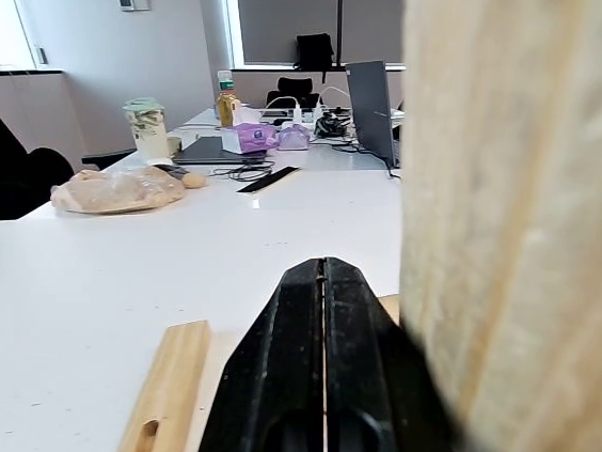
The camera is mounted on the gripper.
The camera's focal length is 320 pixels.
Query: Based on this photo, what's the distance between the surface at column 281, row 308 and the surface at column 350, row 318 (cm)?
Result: 1.5 centimetres.
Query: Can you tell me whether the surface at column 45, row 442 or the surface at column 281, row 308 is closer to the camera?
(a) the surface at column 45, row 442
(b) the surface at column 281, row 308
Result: b
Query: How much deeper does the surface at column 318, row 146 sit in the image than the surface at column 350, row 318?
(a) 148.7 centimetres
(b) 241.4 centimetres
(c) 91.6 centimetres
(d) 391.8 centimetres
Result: c
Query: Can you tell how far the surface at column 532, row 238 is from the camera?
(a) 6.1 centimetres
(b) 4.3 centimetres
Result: b
